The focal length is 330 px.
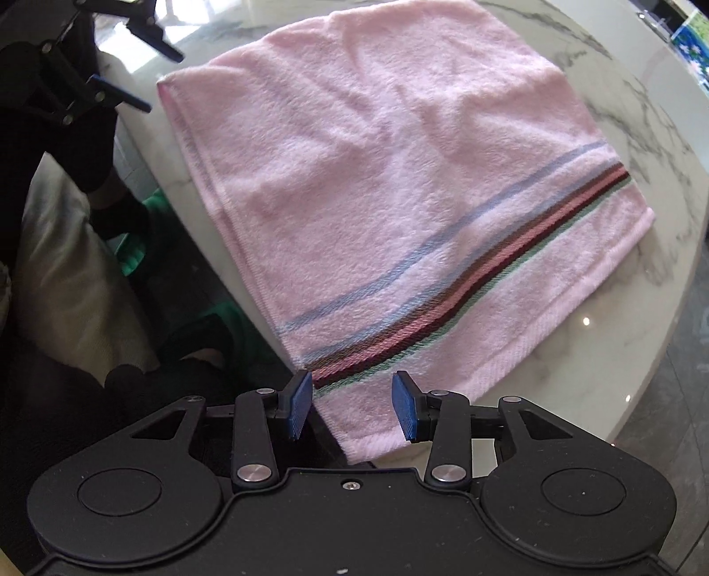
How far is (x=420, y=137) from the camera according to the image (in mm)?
195

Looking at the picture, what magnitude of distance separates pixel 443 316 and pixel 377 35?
22.8cm

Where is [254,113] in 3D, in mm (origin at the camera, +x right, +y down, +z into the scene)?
(-67, -126, 196)

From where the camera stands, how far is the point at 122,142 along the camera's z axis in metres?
0.695

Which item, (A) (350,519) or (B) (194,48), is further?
(B) (194,48)

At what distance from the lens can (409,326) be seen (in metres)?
0.172

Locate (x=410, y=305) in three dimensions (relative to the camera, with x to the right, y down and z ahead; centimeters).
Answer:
(3.1, 0.4, 17.4)

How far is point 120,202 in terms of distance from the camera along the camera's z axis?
48.1cm

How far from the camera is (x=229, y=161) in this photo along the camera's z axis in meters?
0.188

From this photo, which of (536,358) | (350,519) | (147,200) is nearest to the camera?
(350,519)

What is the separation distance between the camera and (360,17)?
200 mm

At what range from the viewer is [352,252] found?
0.589 feet

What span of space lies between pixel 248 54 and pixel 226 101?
5.5 centimetres

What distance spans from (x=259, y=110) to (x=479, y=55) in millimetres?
188

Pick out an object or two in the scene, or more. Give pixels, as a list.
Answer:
- striped band [465, 284]

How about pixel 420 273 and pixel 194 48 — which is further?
pixel 194 48

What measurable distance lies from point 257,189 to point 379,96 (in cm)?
10.8

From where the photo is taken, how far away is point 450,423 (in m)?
0.076
